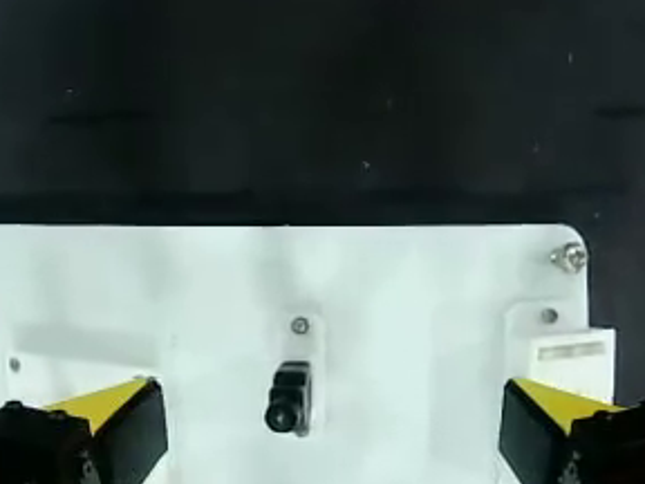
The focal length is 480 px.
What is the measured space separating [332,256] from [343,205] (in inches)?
0.68

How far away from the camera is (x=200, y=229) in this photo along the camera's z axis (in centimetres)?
14.5

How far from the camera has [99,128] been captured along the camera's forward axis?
0.510 ft

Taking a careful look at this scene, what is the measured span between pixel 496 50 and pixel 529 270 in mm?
79

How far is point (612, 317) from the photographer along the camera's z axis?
0.139 m

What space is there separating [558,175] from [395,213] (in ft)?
0.193

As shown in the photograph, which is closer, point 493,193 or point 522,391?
point 522,391

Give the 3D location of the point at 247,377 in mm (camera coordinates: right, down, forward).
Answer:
(-23, 41, 139)

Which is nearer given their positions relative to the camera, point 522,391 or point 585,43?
point 522,391

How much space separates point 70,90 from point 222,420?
0.433 feet

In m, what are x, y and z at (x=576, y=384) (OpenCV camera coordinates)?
(0.069, 0.040, 0.112)

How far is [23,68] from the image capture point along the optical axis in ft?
0.527

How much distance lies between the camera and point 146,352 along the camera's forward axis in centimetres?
14.1

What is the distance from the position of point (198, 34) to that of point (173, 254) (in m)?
0.080

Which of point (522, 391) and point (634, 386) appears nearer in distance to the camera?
point (522, 391)

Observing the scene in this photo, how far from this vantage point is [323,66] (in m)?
0.154

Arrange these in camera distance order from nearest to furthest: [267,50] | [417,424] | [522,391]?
[522,391] < [417,424] < [267,50]

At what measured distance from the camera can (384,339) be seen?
13.8 centimetres

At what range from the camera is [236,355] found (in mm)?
140

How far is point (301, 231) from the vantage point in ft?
0.470

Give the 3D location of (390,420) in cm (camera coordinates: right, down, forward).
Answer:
(2.0, 5.4, 13.5)

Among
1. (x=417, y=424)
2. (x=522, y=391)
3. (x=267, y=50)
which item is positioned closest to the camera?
(x=522, y=391)

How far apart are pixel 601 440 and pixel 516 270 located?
7.9 cm
